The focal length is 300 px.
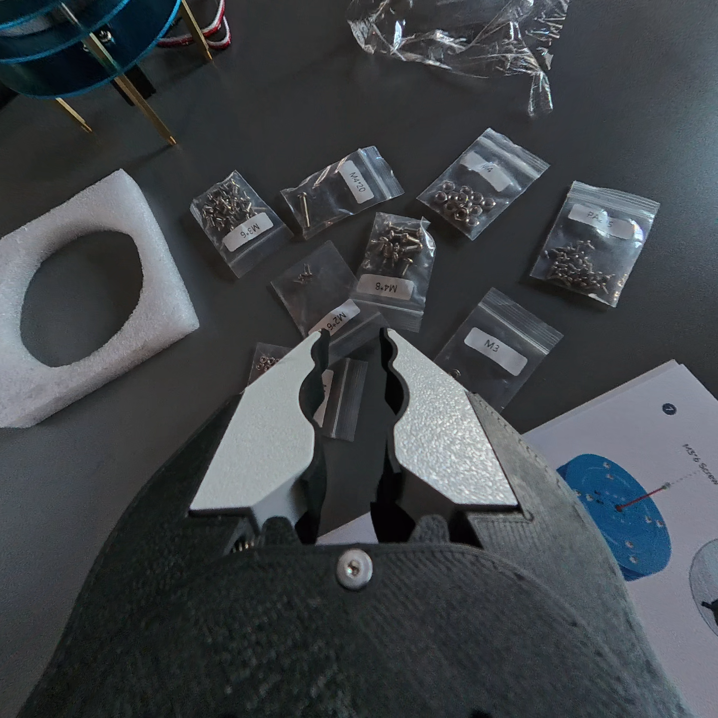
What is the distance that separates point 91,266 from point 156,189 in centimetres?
6.4

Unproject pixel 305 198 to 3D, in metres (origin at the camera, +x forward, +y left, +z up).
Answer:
(0.178, 0.032, 0.095)

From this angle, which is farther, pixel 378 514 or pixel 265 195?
pixel 265 195

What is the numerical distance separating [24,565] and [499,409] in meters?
0.257

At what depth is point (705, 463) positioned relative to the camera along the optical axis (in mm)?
126

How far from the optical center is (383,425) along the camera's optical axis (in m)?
0.150

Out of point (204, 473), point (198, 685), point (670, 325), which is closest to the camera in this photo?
point (198, 685)

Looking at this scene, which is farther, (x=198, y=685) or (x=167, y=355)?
(x=167, y=355)

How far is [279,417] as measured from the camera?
0.281 ft

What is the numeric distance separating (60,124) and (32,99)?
0.041 m

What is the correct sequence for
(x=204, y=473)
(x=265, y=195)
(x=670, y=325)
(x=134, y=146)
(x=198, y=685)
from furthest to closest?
(x=134, y=146)
(x=265, y=195)
(x=670, y=325)
(x=204, y=473)
(x=198, y=685)

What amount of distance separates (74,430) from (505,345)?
23.9 centimetres

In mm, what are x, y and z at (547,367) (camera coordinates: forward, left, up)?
(145, -91, -4)

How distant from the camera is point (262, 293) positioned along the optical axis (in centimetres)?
17.2

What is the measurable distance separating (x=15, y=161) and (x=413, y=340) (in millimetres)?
312

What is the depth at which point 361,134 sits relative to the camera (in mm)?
184

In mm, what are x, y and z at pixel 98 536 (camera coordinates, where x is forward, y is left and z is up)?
(156, 135, -92)

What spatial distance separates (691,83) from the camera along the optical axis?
16.2 centimetres

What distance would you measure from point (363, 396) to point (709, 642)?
159 mm

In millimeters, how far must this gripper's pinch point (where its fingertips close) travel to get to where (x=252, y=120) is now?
165

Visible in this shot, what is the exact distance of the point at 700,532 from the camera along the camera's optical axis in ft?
0.395

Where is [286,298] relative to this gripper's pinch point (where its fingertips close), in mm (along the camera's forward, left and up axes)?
(16, 39, 21)

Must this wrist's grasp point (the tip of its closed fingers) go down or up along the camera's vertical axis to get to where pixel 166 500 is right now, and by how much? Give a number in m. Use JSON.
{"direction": "down", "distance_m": 0.044}

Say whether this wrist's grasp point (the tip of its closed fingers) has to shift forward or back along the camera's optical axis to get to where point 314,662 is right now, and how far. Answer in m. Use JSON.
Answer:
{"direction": "back", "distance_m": 0.112}

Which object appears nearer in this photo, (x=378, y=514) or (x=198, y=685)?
(x=198, y=685)

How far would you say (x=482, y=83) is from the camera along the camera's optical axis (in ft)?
0.589

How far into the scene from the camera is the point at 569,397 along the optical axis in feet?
0.462
